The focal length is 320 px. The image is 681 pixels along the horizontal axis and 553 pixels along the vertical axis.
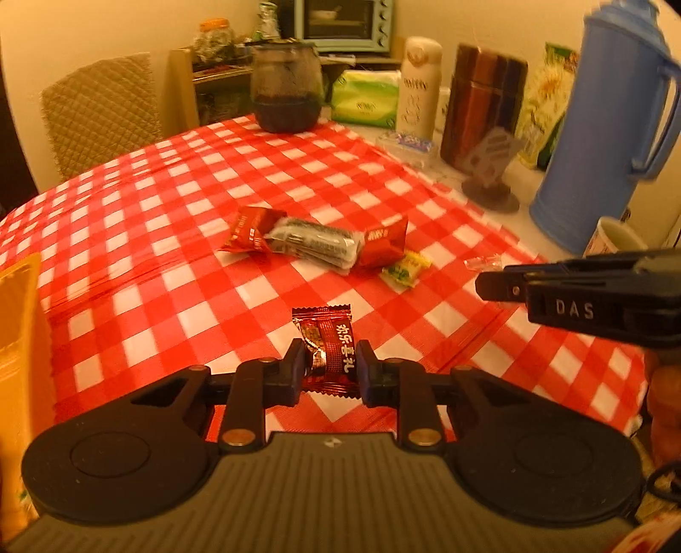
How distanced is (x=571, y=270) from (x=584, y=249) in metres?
0.215

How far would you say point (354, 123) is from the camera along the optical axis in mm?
567

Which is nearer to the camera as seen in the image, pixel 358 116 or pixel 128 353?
pixel 128 353

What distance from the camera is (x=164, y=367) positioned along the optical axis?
0.204 m

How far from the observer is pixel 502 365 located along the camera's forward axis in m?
0.212

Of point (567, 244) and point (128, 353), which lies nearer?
point (128, 353)

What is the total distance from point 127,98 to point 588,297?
4.035 ft

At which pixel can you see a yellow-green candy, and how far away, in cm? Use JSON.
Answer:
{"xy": [404, 269], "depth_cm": 26.8}

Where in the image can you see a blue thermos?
[605, 123]

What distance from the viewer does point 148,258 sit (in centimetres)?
28.4

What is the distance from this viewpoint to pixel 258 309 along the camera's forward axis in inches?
9.79

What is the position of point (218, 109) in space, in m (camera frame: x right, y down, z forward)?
(-0.489, -0.688, 1.186)

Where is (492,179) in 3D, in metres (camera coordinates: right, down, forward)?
(0.196, -0.109, 0.342)

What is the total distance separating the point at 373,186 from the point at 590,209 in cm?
27.7

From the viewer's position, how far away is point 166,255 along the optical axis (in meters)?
0.287

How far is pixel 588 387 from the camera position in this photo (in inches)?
7.47

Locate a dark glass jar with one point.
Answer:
(286, 89)

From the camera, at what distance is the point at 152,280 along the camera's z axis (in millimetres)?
263

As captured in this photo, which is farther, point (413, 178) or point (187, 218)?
point (413, 178)

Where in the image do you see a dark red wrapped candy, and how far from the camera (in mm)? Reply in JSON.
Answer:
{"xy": [327, 346], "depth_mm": 151}

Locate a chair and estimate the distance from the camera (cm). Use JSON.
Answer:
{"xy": [98, 115], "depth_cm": 77.0}

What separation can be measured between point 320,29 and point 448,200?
3.424 feet

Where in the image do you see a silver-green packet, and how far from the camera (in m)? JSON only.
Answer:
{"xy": [315, 245], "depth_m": 0.277}
